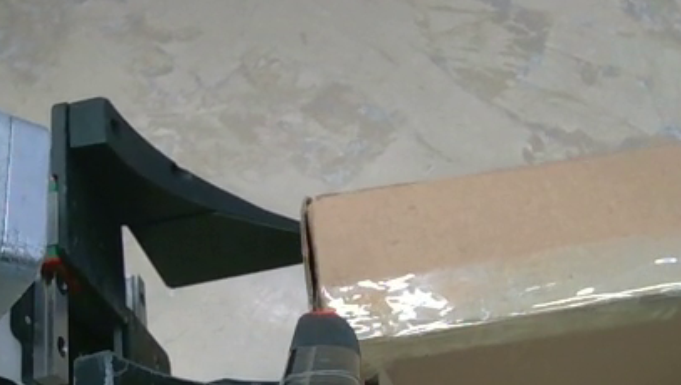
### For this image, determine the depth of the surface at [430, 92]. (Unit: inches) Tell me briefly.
Along the camera's viewing axis, the surface at [430, 92] is 21.0 in out.

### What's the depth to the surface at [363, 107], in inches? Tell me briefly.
In this image, the depth of the surface at [363, 107] is roughly 20.8 in.

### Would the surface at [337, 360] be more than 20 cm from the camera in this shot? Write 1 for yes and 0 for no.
0

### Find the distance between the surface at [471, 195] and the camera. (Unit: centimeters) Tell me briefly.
From where the picture was taken, the surface at [471, 195] is about 25.8 cm away.

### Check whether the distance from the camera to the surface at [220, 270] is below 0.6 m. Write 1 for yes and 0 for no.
1

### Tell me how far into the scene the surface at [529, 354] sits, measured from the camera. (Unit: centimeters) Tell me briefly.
The z-distance from the camera to the surface at [529, 354] is 25.1 cm.

